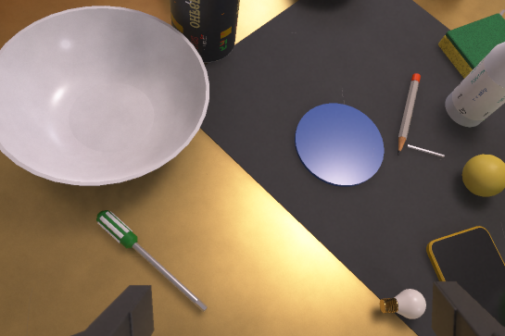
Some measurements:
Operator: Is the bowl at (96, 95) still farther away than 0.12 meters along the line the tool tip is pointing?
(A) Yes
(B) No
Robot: (A) Yes
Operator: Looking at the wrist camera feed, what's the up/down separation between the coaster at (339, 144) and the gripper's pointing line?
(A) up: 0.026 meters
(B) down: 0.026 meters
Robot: (A) up: 0.026 meters
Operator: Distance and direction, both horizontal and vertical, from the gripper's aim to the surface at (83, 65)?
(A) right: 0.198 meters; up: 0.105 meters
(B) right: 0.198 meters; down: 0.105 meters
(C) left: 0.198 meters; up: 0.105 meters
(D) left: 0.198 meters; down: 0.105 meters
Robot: (C) left: 0.198 meters; up: 0.105 meters
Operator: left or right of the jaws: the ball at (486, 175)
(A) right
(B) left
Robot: (A) right
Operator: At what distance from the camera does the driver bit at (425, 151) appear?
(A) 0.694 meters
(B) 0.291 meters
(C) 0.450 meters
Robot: (C) 0.450 meters
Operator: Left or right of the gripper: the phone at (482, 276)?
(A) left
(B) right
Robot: (B) right
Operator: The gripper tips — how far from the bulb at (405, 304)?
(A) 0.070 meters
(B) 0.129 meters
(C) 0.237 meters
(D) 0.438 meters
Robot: (C) 0.237 meters
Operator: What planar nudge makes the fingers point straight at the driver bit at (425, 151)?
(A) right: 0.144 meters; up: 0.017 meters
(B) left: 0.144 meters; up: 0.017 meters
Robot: (A) right: 0.144 meters; up: 0.017 meters
